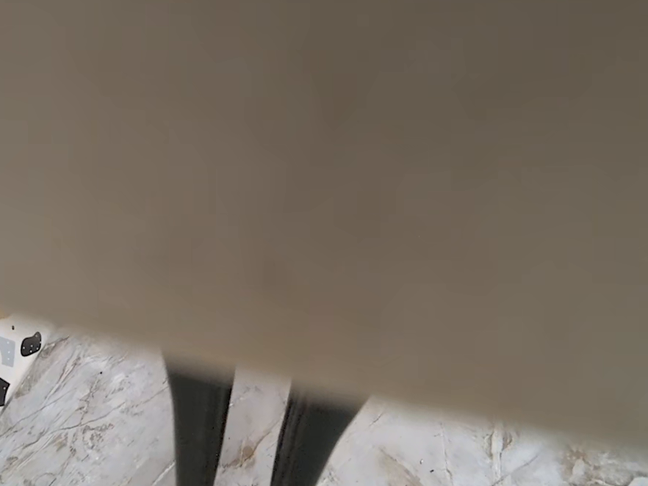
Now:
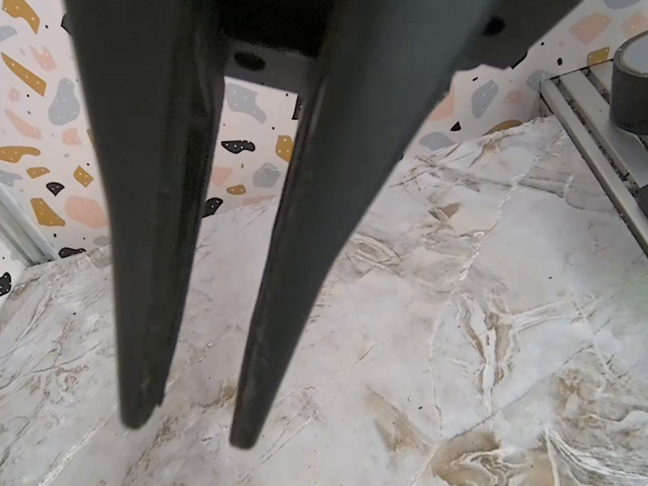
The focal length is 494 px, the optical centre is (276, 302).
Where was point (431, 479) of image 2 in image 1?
out of view
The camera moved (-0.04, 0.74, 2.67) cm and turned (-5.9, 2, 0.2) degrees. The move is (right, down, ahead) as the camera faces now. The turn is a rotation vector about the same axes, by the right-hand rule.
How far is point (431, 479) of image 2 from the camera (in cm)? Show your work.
Match in image 1: out of view, so can't triangulate
Depth ~ 30.9 cm
